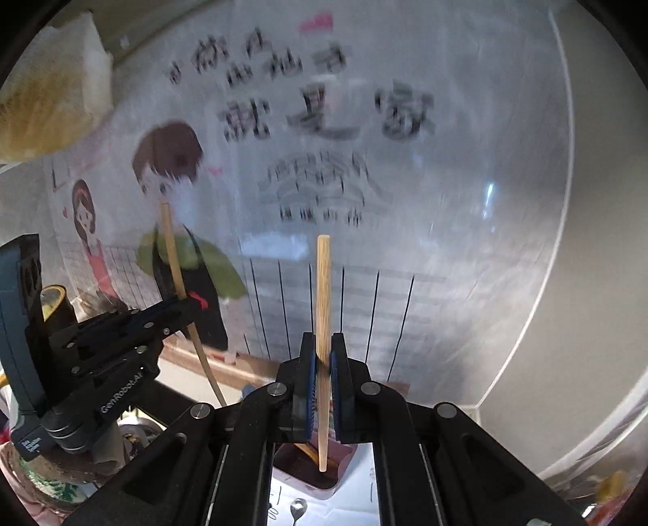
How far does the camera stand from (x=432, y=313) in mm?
287

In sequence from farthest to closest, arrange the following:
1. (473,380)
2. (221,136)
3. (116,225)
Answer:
(116,225) → (473,380) → (221,136)

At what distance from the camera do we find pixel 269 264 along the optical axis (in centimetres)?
31.3

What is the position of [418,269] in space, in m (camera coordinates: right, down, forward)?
(0.108, -0.006, 0.265)

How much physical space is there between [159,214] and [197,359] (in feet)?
1.061

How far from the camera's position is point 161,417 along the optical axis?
0.375 m

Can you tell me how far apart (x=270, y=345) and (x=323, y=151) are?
30.1cm

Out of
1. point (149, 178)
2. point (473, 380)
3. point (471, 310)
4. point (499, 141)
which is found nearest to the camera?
point (499, 141)

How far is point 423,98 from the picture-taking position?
18.0 cm

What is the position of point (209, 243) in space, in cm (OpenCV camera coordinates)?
(-16.0, -4.4, 32.4)

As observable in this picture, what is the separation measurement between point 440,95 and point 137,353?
1.019 feet

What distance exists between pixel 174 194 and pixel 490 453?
0.401 metres

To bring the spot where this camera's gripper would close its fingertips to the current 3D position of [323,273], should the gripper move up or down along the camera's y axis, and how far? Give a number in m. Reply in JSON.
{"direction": "up", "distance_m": 0.037}

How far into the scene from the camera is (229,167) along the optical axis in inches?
10.36

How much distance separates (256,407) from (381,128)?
0.792 feet

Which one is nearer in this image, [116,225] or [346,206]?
[346,206]

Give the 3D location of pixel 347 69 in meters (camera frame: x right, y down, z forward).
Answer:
(0.024, -0.201, 0.183)

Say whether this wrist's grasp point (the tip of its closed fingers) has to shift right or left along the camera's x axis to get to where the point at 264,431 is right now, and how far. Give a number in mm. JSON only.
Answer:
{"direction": "left", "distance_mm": 18}

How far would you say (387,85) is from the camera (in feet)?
0.599

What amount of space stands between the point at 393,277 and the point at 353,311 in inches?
2.78

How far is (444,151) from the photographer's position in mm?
200

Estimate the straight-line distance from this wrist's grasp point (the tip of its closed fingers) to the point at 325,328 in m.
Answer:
0.023

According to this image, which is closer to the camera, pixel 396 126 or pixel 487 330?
pixel 396 126

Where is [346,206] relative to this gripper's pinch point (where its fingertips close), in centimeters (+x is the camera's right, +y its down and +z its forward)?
(2.4, -10.8, 12.5)

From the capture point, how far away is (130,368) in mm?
94

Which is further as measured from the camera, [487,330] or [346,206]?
[487,330]

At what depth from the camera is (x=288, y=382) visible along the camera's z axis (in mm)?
84
